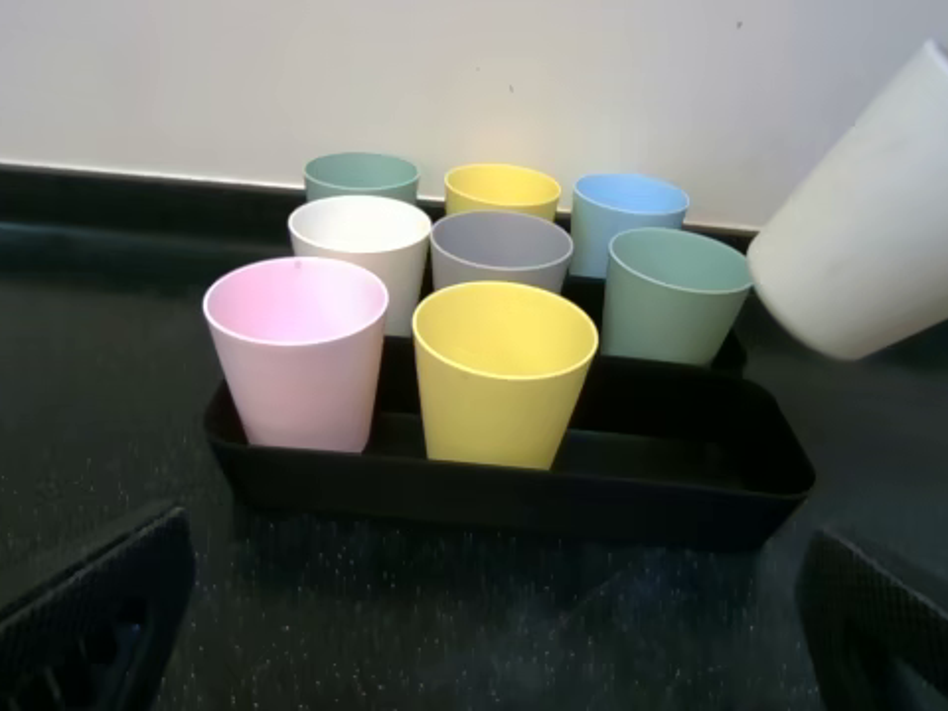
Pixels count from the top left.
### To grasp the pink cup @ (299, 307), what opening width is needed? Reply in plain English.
From the image, the width of the pink cup @ (299, 307) is estimated at 0.063 meters.

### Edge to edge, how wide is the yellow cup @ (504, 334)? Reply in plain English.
The estimated width of the yellow cup @ (504, 334) is 0.064 meters.

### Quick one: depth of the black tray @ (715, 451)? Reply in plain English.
In this image, the depth of the black tray @ (715, 451) is roughly 0.340 meters.

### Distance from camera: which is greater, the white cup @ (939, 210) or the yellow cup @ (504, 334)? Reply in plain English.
Comparing the yellow cup @ (504, 334) and the white cup @ (939, 210), the more distant object is the yellow cup.

